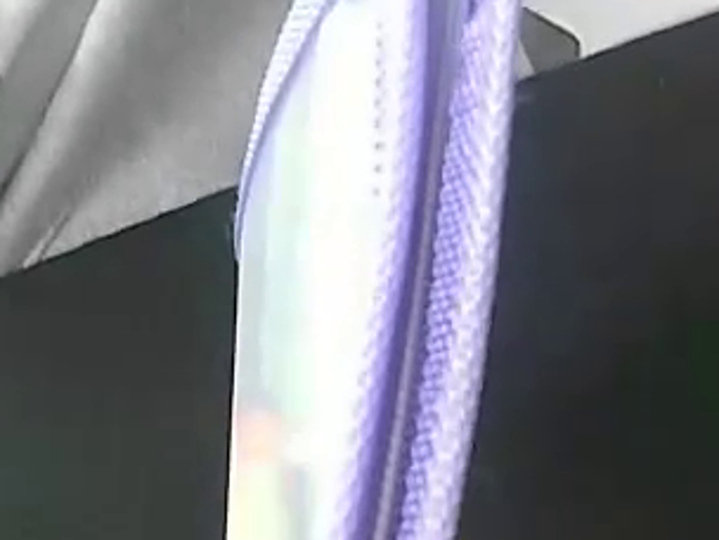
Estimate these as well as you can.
Of the pair point <516, 491> and the purple fabric seen at <419, 458>, the one farther out is point <516, 491>.
The depth of point <74, 330> is 515 mm.
The z-distance from the camera to point <95, 119> is 533 mm.
